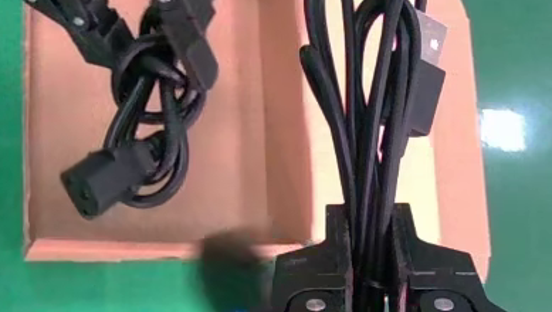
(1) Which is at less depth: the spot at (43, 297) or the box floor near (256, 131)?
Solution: spot at (43, 297)
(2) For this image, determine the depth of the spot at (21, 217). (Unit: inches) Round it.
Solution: 16
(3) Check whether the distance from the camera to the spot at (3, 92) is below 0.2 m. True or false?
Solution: False.
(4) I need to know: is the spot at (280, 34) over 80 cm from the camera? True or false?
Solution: False.
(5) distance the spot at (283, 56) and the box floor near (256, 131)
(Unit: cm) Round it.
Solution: 6
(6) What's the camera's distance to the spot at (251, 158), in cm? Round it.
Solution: 47
